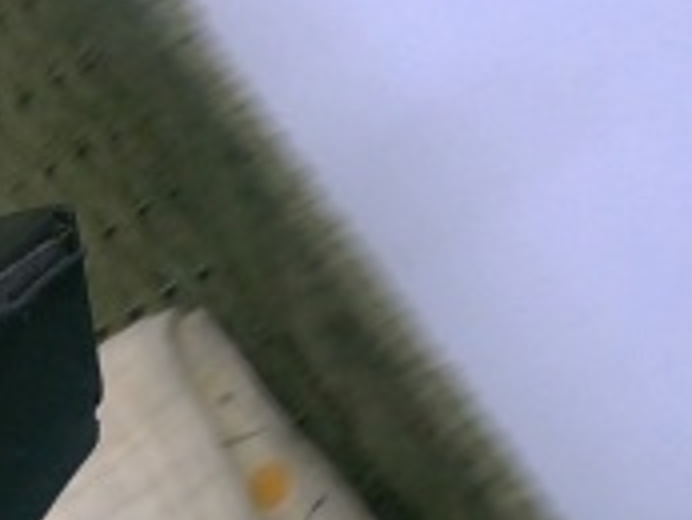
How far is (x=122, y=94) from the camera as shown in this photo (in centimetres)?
26.8

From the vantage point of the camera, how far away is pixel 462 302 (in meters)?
0.246

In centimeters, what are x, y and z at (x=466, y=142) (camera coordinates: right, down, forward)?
(3.7, -3.6, 26.4)

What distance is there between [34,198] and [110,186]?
21mm

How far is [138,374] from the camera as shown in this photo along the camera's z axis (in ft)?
0.672

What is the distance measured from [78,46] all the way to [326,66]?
7.5 centimetres

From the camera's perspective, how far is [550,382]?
23.7cm

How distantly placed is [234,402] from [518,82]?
5.37 inches

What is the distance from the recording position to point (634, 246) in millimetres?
251

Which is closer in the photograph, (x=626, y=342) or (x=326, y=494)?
(x=326, y=494)

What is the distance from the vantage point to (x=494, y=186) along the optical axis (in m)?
0.259

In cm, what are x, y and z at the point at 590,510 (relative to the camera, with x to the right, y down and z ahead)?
(6.5, 6.7, 22.5)

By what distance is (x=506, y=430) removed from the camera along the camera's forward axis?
233mm

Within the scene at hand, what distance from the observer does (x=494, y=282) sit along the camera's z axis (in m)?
0.248

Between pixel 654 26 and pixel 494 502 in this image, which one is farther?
pixel 654 26

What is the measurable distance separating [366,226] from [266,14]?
0.260 feet

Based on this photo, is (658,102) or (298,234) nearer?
(298,234)
